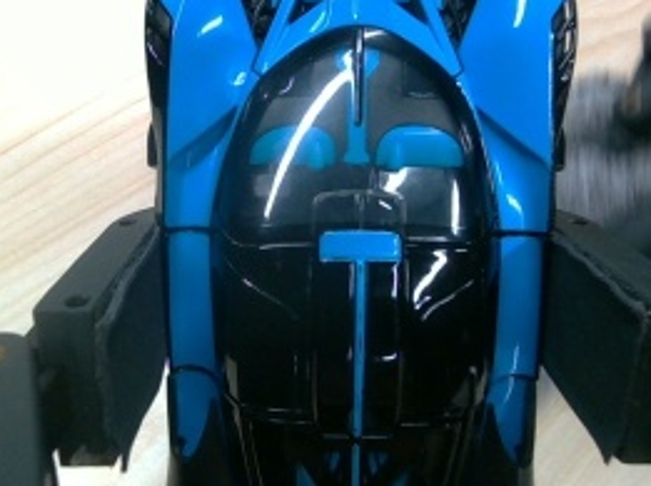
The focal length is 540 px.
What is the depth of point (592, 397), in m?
0.070
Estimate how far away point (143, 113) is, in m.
0.239
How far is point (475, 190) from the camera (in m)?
0.074
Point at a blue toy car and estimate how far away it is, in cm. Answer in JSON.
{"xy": [362, 31], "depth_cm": 7.6}
